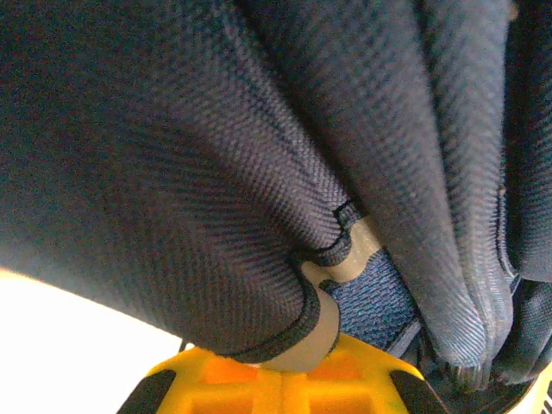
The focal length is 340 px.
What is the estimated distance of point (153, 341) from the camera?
0.421 feet

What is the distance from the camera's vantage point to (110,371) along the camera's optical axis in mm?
118

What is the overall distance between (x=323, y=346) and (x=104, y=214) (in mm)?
44

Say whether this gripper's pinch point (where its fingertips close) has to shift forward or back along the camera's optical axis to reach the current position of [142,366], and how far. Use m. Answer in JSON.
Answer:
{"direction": "forward", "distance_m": 0.034}

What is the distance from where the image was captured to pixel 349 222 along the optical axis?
6.6cm

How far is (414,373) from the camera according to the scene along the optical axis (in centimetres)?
6.3

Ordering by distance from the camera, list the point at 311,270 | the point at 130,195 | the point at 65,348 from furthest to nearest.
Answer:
the point at 65,348
the point at 311,270
the point at 130,195

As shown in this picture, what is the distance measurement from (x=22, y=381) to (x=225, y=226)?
0.094m

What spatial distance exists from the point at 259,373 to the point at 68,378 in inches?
3.17

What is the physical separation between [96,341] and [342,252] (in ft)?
0.305

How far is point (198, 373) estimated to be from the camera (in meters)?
0.064

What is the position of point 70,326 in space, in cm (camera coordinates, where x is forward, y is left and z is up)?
(10.5, 6.4, -3.7)

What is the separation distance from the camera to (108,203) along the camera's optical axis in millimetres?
46

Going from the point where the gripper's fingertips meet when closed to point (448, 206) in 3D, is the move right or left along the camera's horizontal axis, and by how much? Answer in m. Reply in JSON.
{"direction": "right", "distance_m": 0.031}

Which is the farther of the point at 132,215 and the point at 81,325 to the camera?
the point at 81,325

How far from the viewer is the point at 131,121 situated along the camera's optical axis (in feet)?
0.148

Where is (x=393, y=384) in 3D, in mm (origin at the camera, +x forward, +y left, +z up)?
(60, -21, -31)

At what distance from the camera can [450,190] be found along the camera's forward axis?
0.197 ft

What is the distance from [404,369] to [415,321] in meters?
0.027

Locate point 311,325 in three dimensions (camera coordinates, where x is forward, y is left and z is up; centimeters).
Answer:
(6.2, -0.7, -2.1)

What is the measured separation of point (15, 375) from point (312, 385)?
0.092m

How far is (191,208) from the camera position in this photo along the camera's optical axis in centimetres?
5.0

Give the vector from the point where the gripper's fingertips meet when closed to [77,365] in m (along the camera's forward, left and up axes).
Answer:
(0.016, 0.065, -0.017)

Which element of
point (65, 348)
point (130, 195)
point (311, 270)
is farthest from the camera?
point (65, 348)

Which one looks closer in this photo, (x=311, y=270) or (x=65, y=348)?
(x=311, y=270)

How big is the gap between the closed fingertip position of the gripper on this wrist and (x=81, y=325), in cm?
6.5

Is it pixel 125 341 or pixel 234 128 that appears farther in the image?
pixel 125 341
